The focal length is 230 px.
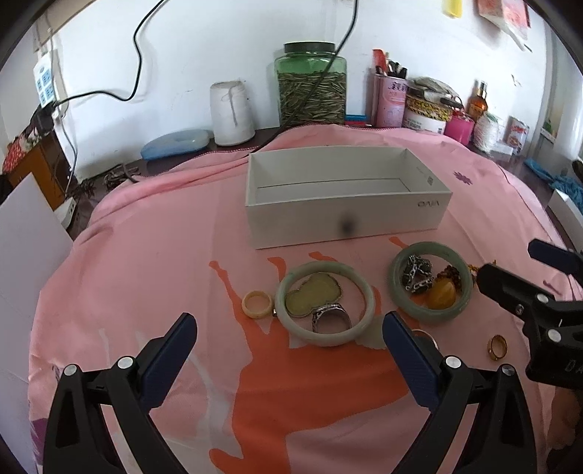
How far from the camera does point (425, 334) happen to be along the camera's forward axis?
0.13 m

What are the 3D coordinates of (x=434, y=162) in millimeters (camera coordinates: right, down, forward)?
(228, -123, 301)

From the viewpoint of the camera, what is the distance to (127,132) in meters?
0.36

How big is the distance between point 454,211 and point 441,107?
0.841ft

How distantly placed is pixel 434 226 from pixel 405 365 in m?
0.17

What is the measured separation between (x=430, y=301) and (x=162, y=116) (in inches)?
20.12

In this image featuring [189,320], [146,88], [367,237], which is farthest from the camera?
[146,88]

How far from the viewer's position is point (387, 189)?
0.803ft

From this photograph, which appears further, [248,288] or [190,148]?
[190,148]

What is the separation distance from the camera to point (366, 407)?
0.10 m

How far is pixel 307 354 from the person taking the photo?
0.426ft

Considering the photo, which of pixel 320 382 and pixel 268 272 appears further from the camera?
pixel 268 272

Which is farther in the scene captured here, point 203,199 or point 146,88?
point 146,88

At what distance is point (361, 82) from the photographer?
36.9 cm

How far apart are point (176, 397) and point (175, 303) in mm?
75

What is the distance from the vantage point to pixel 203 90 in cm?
34.3

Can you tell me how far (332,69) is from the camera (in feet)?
0.93

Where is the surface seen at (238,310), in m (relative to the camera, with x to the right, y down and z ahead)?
(-0.038, 0.052, 0.154)

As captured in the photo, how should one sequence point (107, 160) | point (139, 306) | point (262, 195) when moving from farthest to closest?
point (107, 160)
point (262, 195)
point (139, 306)

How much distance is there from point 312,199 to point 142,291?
0.16 metres

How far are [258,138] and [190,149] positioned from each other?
12.6 centimetres

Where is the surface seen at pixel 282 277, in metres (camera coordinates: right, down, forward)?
(-0.007, 0.031, 0.173)

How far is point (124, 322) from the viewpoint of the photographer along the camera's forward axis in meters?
0.14
